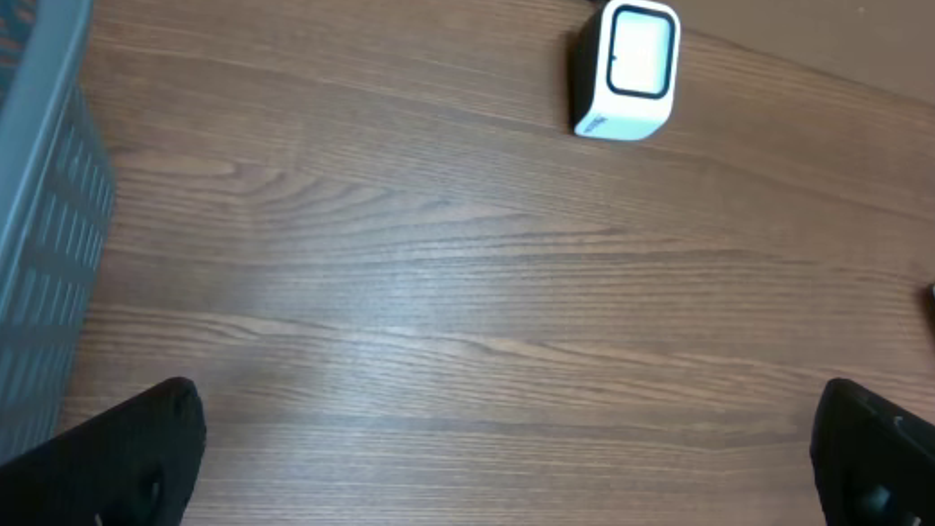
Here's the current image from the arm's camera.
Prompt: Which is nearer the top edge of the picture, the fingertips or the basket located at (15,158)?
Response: The basket located at (15,158).

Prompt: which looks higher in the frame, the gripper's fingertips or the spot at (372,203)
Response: The spot at (372,203).

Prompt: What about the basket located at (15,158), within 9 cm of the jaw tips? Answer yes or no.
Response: No.

